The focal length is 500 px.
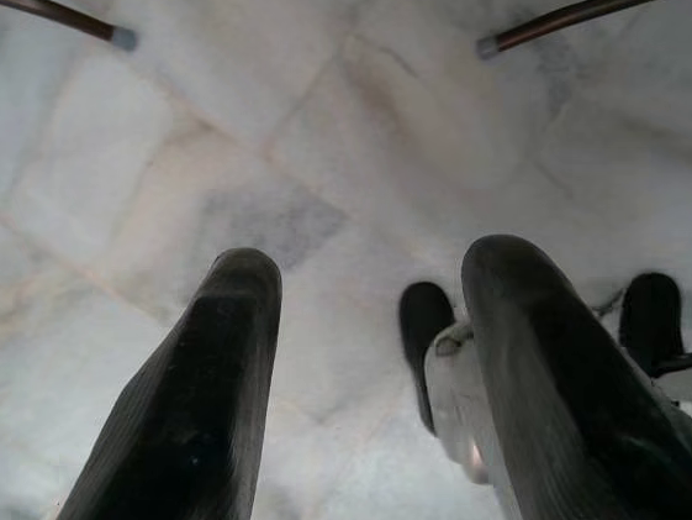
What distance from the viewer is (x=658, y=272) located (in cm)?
64.3

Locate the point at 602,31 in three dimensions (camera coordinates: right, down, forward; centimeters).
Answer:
(33.0, -29.4, 63.8)

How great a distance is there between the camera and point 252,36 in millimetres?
637

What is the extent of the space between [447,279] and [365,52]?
309mm

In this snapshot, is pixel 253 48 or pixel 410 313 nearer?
pixel 410 313

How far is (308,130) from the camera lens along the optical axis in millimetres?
640

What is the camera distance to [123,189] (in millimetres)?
643

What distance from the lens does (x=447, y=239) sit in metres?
0.64

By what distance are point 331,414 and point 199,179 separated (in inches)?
13.58

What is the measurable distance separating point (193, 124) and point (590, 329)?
64.1cm

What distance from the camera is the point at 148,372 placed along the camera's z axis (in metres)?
0.06

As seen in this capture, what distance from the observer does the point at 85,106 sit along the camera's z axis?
0.64m

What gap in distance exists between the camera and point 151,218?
2.112ft

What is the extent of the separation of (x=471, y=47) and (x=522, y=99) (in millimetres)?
93

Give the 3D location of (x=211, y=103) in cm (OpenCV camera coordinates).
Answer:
(-17.3, -20.2, 63.9)

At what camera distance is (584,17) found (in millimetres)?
555

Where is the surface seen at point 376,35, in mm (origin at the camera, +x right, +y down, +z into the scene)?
(40, -289, 637)

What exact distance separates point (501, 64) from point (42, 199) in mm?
620

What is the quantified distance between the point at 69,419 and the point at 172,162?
36.1cm

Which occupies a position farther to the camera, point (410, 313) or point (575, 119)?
point (575, 119)
